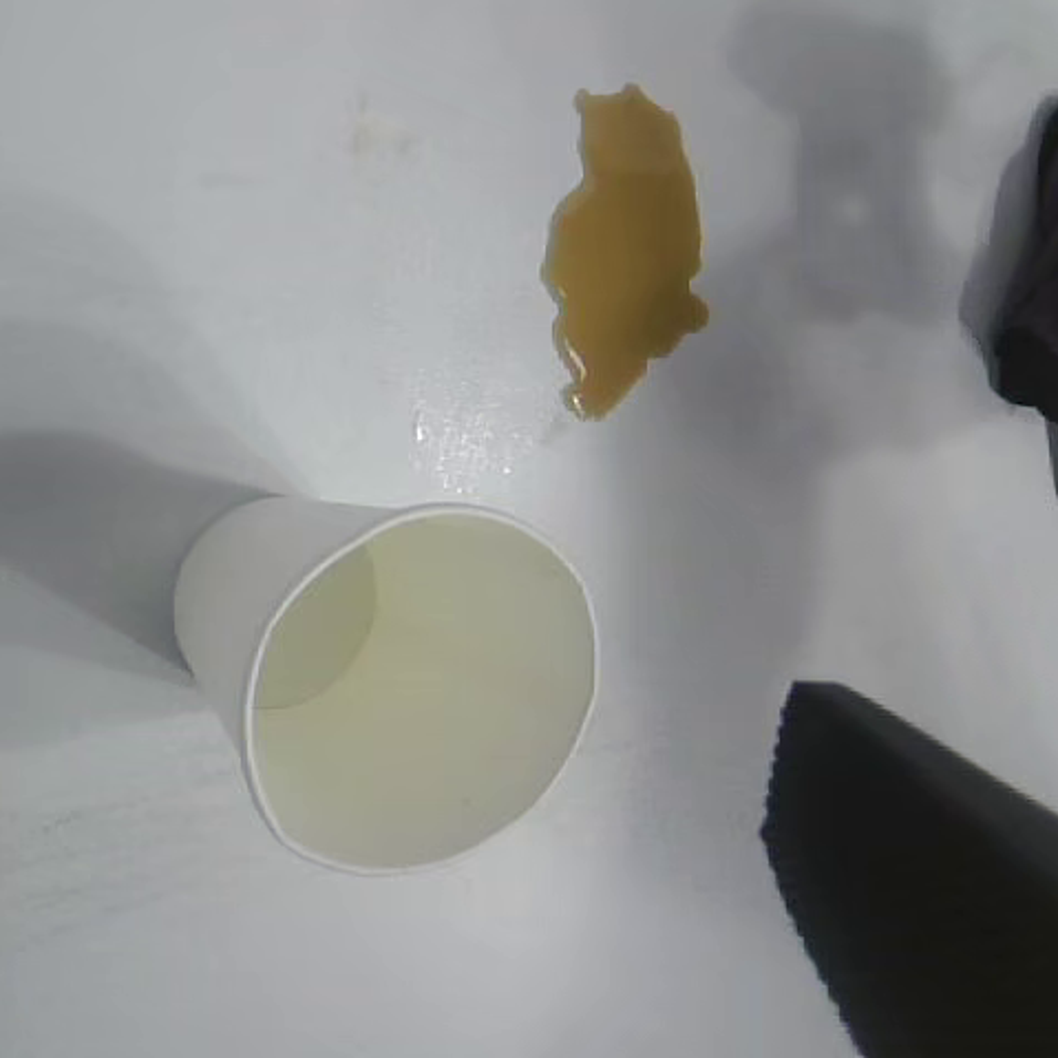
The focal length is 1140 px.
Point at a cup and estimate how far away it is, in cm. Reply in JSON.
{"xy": [396, 661], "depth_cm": 26.7}
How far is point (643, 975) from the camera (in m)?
0.33
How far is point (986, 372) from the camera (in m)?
0.35
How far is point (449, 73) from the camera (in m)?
0.27
